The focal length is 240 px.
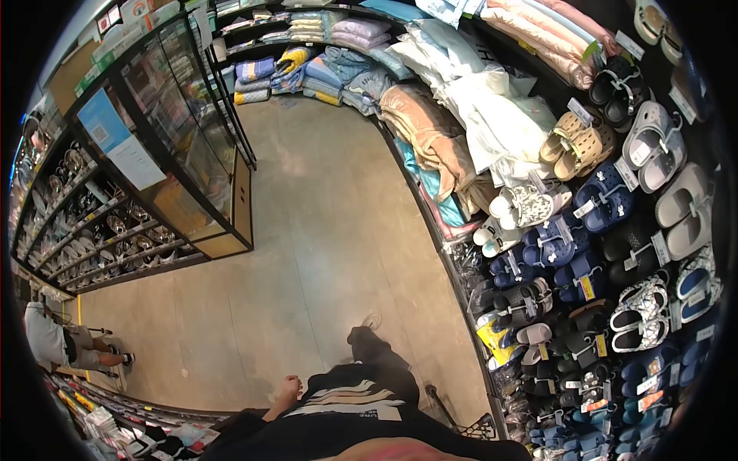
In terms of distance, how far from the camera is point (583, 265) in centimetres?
72.7

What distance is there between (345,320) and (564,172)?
152.7 centimetres

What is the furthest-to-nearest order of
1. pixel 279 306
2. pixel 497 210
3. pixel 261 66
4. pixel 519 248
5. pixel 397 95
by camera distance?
pixel 261 66, pixel 397 95, pixel 279 306, pixel 519 248, pixel 497 210

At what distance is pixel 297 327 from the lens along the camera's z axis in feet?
4.748

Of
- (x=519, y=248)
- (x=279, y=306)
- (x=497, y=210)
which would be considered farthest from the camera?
(x=279, y=306)

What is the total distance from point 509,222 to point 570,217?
31.4 centimetres

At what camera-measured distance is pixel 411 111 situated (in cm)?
155.7

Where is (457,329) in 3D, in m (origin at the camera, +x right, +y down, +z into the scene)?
(0.621, 0.756, 1.493)

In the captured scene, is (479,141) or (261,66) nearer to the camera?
(479,141)

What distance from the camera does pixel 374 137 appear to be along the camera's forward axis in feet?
7.425

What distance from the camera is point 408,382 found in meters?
0.564

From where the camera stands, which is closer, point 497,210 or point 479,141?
point 479,141

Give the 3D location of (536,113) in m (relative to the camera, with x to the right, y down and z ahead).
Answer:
(0.759, -0.507, 0.798)

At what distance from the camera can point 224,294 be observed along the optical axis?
1.479 m

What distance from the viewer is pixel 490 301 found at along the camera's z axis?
1.366m

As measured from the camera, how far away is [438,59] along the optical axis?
40.47 inches

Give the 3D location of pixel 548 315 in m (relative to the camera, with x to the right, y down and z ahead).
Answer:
(1.026, 0.528, 0.998)

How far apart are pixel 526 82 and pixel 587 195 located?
67.6 centimetres

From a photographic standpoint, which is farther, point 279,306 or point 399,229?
point 399,229

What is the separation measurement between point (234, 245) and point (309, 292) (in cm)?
64.2

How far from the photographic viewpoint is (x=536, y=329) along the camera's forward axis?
0.935 meters

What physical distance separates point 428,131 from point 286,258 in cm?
136.5

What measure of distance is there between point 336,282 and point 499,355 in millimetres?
1262
